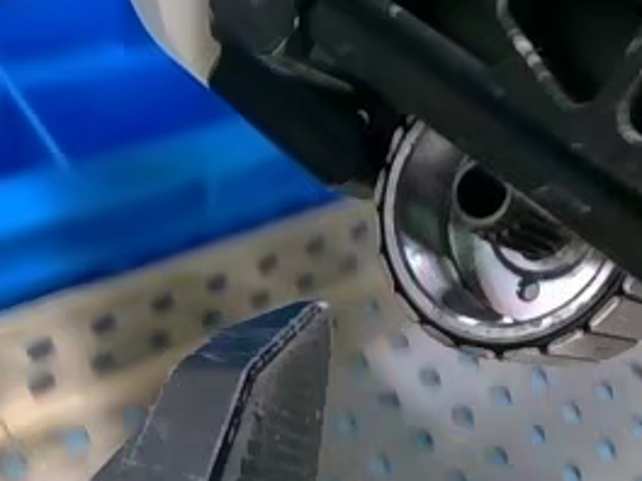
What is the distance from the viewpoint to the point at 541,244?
106 millimetres

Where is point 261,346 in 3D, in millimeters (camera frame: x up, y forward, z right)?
(-10, 87, -5)

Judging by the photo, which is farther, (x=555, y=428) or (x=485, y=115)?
(x=555, y=428)

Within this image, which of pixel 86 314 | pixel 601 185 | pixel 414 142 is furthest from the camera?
pixel 86 314

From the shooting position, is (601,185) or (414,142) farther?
(414,142)

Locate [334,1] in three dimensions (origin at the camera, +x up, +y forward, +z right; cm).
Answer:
(2.4, 9.6, 0.2)

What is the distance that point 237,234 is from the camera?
258mm

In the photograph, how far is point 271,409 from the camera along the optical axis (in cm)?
8.0

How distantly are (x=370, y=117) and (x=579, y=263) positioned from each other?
33mm

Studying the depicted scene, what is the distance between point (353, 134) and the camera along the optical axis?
0.394 feet

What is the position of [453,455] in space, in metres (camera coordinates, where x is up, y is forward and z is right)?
(-0.058, 0.255, 0.036)

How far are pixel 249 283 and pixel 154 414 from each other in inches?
7.37

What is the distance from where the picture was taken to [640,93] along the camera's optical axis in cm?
7.4

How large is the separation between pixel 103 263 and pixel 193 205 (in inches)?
0.98

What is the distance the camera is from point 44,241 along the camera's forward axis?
0.22 meters

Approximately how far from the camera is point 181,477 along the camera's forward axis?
2.79 inches

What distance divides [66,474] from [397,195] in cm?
15.0

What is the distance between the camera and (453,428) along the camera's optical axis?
26.1 centimetres

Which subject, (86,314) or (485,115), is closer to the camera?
(485,115)

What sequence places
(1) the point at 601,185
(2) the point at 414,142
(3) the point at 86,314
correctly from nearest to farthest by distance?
1. (1) the point at 601,185
2. (2) the point at 414,142
3. (3) the point at 86,314

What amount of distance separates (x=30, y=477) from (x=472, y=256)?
15.6cm

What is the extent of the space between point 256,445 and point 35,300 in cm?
16.7

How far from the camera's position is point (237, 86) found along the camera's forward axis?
0.12 meters
